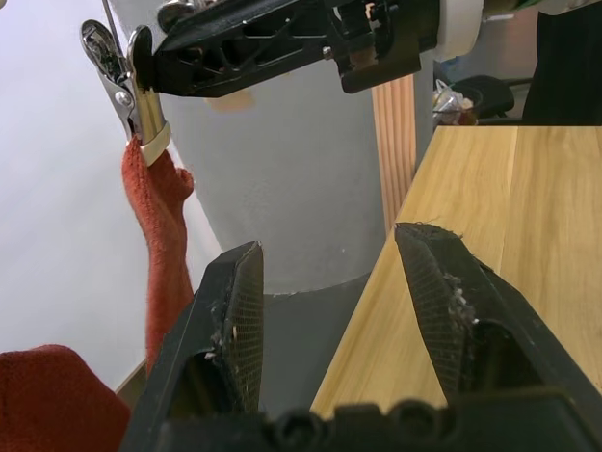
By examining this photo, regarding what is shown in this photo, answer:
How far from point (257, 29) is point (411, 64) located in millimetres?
51

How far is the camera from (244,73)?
0.407 feet

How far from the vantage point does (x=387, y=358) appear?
0.264 metres

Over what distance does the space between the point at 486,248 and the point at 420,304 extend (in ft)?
0.849

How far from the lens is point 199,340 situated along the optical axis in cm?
6.6

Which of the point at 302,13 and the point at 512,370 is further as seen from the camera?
the point at 302,13

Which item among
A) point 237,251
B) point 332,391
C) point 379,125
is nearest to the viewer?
point 237,251

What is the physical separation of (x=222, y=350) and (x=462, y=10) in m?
0.116

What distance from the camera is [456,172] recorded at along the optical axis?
1.324ft

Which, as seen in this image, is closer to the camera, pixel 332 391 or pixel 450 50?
pixel 450 50

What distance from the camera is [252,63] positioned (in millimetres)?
121

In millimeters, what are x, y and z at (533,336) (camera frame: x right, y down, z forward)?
(39, 19, 62)

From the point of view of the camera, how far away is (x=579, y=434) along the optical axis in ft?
0.161

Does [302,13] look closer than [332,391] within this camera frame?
Yes

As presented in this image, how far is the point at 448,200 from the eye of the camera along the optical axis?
0.370m

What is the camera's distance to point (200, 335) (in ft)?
0.219

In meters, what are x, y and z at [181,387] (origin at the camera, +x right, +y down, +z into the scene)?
(-0.019, 0.026, 0.061)

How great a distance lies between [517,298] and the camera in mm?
68

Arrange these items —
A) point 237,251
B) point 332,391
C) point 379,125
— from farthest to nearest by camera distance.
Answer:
point 379,125, point 332,391, point 237,251

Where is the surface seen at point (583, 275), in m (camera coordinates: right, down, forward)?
(0.210, 0.036, 0.277)

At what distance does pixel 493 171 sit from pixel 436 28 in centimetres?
32.0

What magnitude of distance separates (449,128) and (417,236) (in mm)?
442

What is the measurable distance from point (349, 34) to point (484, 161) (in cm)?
35.1
